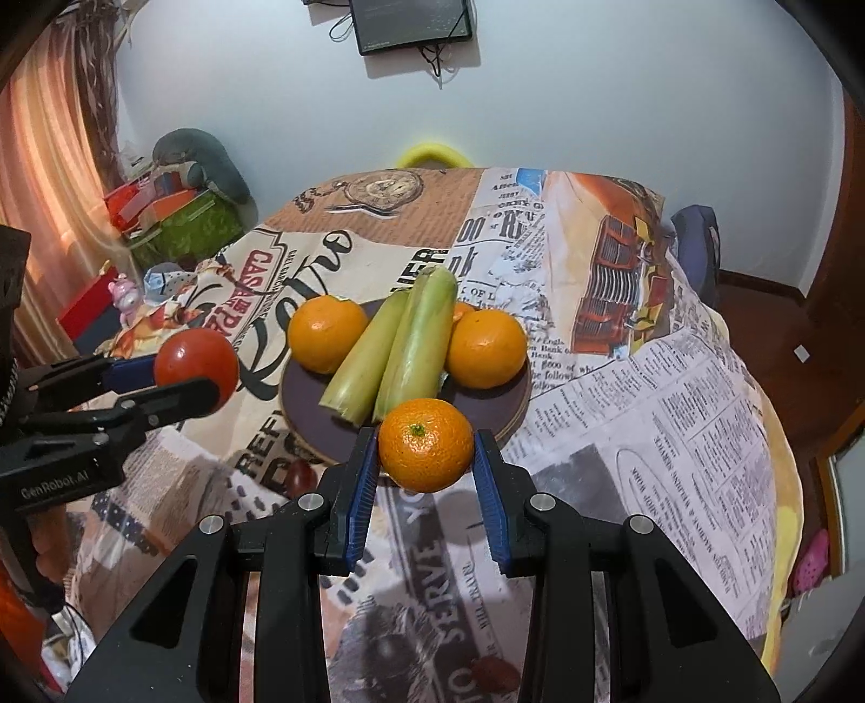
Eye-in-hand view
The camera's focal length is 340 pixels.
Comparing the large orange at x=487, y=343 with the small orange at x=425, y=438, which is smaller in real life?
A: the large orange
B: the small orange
B
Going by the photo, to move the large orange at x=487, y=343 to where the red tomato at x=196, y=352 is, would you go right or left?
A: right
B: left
B
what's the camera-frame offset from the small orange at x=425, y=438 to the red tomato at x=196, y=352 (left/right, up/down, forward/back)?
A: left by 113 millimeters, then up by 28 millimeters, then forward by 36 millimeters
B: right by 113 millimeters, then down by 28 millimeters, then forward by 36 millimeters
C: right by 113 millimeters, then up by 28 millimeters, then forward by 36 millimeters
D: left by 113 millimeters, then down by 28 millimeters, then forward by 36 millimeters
A
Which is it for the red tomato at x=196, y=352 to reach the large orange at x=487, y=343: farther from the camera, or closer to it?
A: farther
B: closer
A
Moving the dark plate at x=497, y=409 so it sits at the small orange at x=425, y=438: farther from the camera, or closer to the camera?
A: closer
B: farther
A
